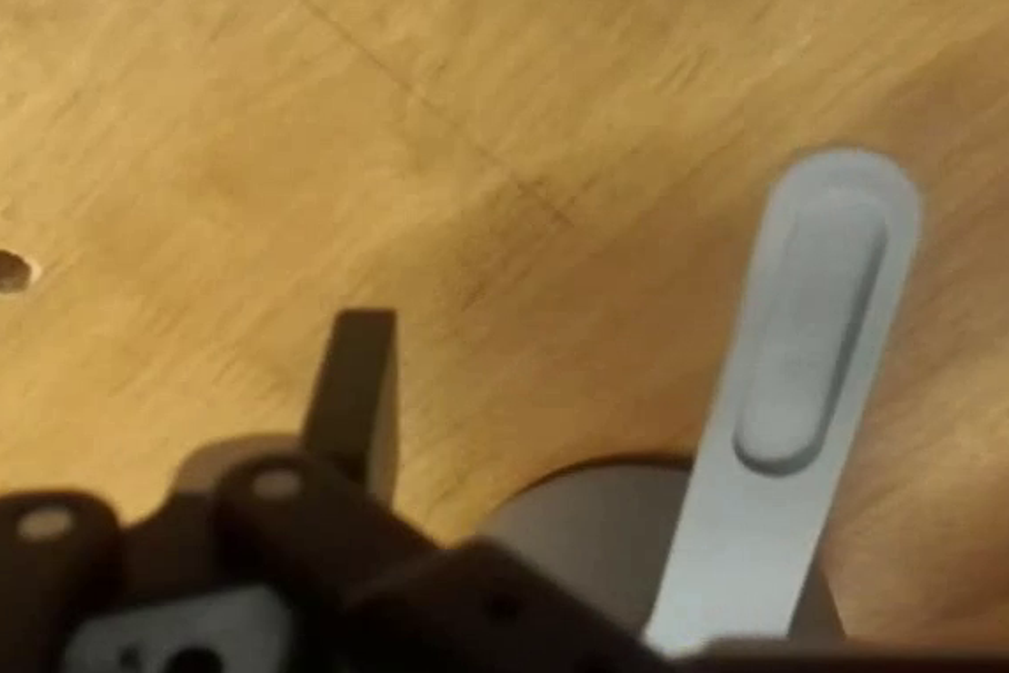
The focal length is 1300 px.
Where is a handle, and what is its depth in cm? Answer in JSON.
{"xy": [797, 357], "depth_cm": 16.5}
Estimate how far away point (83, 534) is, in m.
0.106
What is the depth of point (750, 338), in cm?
16.4
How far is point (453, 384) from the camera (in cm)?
24.1
